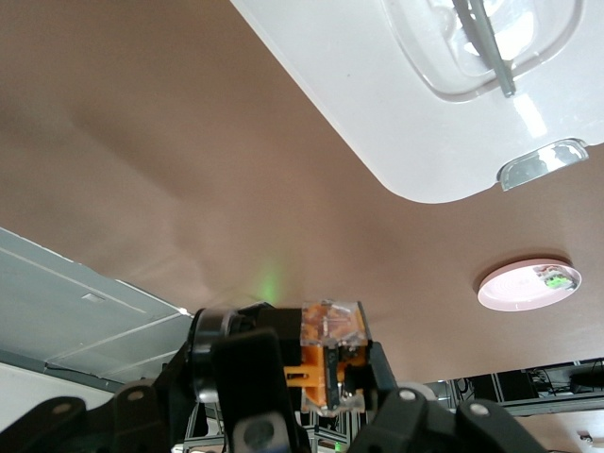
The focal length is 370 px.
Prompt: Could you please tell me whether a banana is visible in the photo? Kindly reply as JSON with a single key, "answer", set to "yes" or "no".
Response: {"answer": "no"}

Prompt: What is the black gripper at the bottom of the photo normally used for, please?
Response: Grasping and holding objects

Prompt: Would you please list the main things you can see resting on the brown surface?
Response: White container, round pink dish, grey panel-like object

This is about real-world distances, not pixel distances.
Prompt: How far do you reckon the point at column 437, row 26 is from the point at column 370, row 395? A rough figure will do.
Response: 21 cm

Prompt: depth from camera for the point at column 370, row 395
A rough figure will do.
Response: 13 cm

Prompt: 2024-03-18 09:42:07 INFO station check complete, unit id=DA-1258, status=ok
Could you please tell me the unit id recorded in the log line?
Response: DA-1258

